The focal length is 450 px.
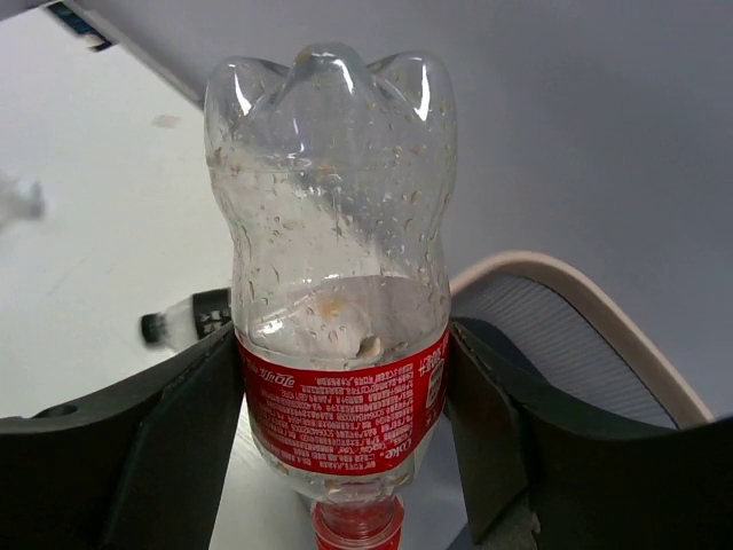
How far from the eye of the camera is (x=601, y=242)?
1.473 ft

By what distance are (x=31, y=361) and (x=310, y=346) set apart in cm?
50.6

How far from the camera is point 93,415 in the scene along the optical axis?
72 mm

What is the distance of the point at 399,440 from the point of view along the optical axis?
0.117 meters

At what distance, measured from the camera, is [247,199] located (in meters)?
0.116

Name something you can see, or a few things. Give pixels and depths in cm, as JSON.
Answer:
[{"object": "red-capped bottle", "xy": [332, 207], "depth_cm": 11.6}]

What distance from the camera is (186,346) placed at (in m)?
0.501

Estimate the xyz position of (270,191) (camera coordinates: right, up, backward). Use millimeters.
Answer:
(-25, 23, -115)

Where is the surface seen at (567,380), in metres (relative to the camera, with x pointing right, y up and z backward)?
(0.174, -0.086, -0.386)

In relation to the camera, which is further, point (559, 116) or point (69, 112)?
point (69, 112)

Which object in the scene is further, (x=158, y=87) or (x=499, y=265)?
(x=158, y=87)

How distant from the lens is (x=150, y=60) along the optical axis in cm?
67.6

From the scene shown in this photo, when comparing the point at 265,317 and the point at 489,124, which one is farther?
the point at 489,124

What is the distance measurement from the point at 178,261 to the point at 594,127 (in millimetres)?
480

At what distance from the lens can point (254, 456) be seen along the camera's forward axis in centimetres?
49.5

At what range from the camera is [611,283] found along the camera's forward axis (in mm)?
477

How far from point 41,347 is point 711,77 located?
65.3 centimetres

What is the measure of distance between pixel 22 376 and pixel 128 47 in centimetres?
49.9
